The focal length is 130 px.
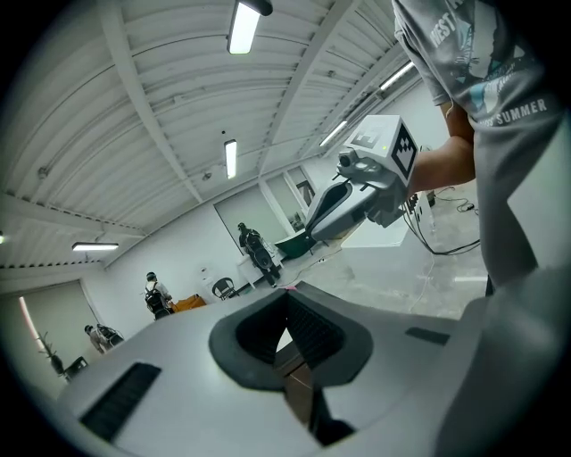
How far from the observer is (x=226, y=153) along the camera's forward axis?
1.861 m

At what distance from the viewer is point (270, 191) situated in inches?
168.59

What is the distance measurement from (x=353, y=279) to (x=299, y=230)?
2.973 meters

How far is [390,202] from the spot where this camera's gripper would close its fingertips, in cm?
16.7

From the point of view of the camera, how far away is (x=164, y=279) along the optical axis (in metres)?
2.762

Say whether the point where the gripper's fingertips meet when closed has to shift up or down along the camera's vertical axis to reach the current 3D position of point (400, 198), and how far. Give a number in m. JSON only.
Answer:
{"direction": "up", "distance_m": 0.093}

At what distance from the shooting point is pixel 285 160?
4.272 metres

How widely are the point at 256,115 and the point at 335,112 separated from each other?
2.185 metres

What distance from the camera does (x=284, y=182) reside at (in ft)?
15.075

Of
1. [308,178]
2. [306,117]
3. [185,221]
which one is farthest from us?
[308,178]

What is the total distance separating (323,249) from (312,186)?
8.832ft

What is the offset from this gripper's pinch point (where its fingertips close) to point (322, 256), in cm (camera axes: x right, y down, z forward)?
(79.5, 61.0, 277.4)

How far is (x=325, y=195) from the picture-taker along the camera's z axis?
8.13 inches

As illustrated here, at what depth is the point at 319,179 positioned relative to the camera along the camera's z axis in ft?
16.304

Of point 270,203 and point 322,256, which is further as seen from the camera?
point 270,203

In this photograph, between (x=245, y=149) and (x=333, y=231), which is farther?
(x=245, y=149)

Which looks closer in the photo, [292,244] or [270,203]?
[292,244]

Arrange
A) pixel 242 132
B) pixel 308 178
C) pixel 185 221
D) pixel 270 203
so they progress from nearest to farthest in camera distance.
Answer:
pixel 242 132 → pixel 185 221 → pixel 270 203 → pixel 308 178

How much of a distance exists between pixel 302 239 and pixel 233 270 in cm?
208.3

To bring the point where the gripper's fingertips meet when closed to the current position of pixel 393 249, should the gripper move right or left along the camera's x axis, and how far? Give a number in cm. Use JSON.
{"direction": "right", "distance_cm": 87.3}

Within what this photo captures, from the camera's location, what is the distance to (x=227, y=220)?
3.714 metres

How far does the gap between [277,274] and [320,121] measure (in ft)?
13.416

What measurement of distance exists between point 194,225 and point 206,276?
4.630 ft

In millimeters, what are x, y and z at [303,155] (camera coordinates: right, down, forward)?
(607, -2464, 4326)

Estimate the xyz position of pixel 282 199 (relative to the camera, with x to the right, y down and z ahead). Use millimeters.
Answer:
(-131, -921, 4476)

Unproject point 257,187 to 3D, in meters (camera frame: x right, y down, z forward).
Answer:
(-0.932, -1.258, 4.201)

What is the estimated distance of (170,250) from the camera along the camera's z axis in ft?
9.662
